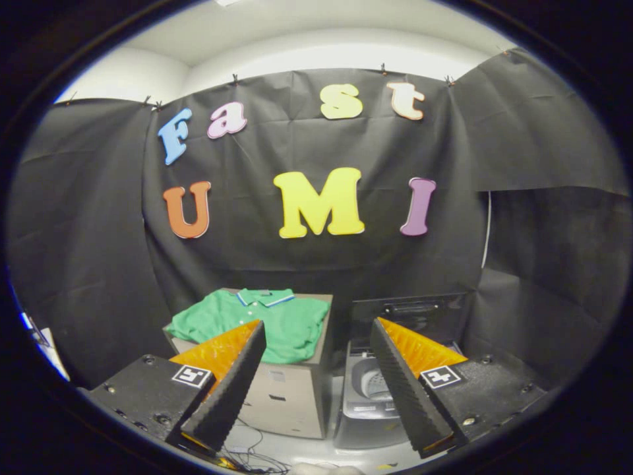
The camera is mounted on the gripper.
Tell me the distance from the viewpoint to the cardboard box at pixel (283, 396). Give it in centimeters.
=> Estimated at 34.3 cm.
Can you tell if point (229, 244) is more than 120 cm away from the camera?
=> nope
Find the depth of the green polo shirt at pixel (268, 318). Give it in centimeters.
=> 43.8 cm from the camera.
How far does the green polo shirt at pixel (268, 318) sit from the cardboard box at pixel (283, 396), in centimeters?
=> Somewhere around 22.8 cm.
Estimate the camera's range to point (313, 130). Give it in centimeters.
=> 81.4 cm, roughly.
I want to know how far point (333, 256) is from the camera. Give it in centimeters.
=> Point (333, 256) sits about 91.5 cm away.
